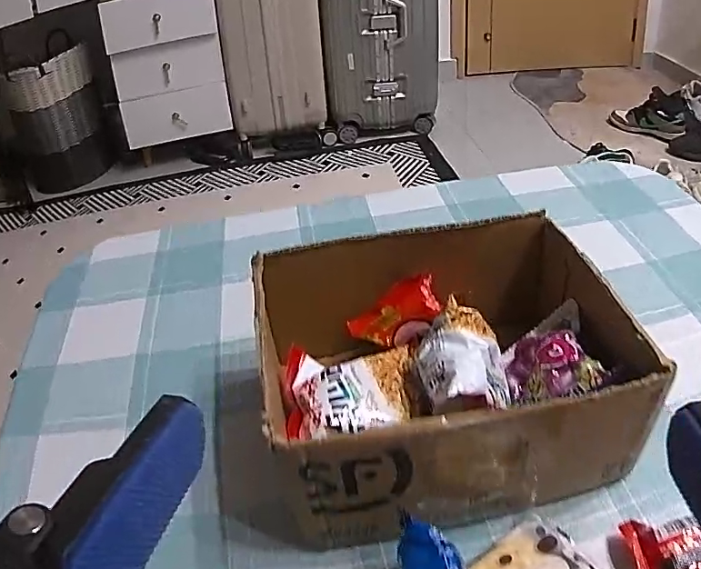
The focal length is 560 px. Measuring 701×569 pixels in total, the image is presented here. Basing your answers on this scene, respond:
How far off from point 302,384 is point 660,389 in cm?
20.0

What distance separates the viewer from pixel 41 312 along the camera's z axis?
0.489m

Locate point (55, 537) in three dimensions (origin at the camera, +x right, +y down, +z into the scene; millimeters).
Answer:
(-44, 37, 68)

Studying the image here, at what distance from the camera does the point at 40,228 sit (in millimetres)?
1507

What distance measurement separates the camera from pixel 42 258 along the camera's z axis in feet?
4.542

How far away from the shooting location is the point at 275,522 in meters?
0.315

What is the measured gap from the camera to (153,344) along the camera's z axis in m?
0.444

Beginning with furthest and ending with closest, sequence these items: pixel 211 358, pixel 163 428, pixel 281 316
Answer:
pixel 211 358
pixel 281 316
pixel 163 428

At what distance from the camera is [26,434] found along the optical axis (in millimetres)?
374

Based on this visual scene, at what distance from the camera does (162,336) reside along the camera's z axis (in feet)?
1.479

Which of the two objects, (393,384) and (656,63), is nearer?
(393,384)

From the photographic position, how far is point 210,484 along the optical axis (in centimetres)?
33.9

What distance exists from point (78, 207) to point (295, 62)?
2.619 ft

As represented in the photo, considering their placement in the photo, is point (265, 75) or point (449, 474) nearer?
point (449, 474)

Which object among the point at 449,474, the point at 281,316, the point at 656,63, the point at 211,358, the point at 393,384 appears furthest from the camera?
the point at 656,63

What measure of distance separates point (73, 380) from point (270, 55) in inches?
52.66

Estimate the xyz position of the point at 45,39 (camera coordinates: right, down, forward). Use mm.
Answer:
(-1166, -858, 1707)

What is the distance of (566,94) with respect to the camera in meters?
1.975

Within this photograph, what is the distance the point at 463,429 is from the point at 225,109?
1.570 meters

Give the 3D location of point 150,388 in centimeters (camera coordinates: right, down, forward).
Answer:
(-15.5, 8.1, 40.8)

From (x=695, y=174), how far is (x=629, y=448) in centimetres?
137.2

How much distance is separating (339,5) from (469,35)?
0.829 metres
